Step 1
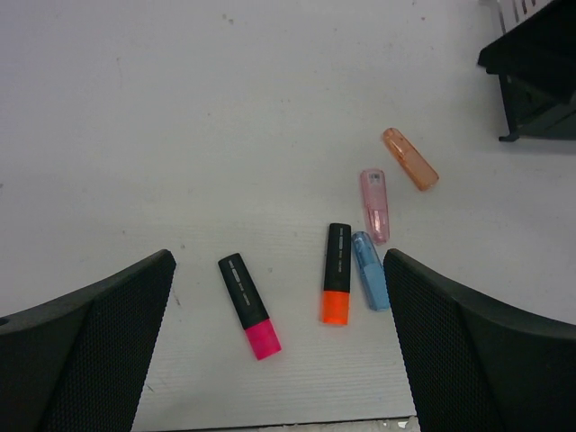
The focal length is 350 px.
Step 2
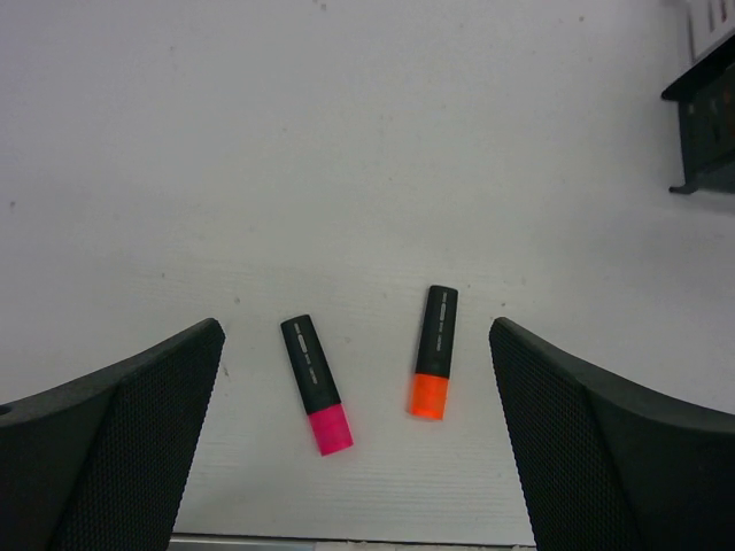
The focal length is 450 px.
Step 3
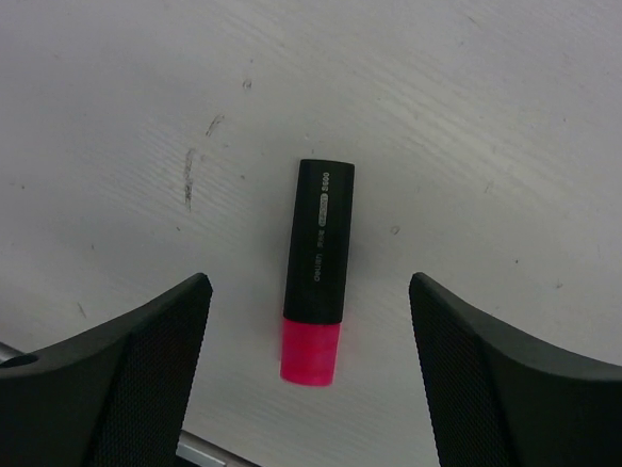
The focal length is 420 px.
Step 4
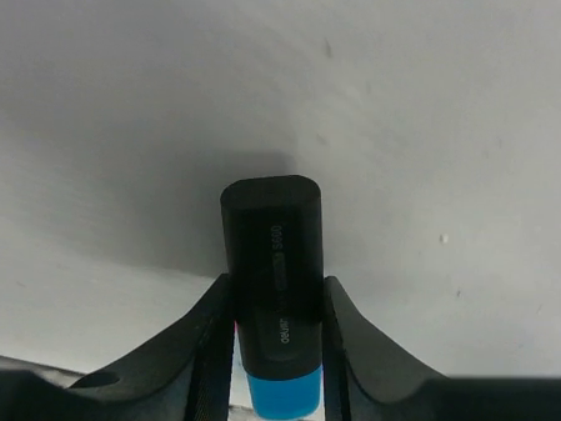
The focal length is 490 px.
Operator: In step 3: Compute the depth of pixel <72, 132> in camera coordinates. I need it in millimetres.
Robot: 188
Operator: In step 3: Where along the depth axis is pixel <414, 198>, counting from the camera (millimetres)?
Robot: 189
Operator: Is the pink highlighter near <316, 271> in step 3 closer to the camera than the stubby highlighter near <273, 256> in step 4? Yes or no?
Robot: no
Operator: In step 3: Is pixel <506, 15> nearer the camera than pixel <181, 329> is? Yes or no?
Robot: no
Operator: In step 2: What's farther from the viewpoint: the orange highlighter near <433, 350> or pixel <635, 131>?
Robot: pixel <635, 131>
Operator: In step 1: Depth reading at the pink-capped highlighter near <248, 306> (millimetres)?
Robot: 340
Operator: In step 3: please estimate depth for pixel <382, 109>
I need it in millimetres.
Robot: 181
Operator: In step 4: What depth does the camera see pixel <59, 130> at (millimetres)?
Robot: 113
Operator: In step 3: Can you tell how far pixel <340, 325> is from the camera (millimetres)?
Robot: 195
